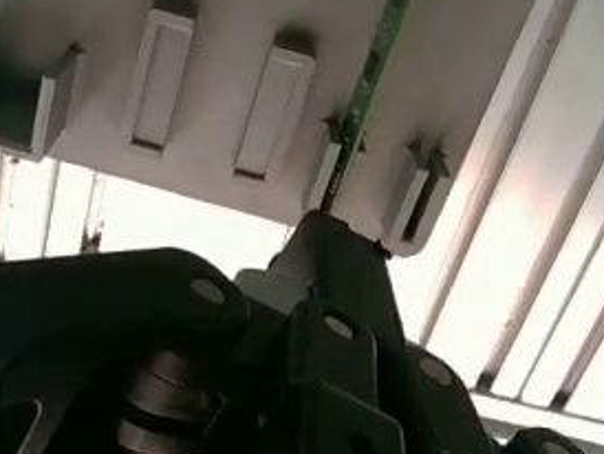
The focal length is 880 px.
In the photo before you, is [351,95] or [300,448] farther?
[351,95]

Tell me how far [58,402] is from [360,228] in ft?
0.930

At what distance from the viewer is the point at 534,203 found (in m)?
0.386

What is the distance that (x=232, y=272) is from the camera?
0.397 metres

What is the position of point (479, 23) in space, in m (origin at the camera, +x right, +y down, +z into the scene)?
(0.067, -0.077, 0.344)

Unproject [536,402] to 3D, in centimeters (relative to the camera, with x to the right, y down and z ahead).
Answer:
(11.7, 8.8, 43.3)

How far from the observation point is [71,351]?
0.316ft

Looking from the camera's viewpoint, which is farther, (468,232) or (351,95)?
(468,232)

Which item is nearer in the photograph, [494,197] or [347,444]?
[347,444]

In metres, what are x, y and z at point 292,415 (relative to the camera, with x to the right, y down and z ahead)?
(-0.001, 0.021, 0.096)

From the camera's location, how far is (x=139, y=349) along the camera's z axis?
106 millimetres

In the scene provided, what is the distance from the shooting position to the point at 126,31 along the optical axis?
1.119 feet

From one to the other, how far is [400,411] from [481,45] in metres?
0.250

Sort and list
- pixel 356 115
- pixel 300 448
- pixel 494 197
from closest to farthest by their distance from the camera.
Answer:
pixel 300 448
pixel 356 115
pixel 494 197

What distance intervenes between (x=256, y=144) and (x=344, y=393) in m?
0.255

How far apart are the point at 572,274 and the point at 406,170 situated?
0.337 feet

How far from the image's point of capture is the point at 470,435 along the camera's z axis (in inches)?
4.68

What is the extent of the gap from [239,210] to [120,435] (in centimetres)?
26.7

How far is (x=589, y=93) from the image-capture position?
365 mm

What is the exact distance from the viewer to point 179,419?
0.113 m

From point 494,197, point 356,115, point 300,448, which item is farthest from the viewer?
point 494,197

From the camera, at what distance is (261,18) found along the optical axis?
0.340 m

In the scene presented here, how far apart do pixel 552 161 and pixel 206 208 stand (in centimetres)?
14.9
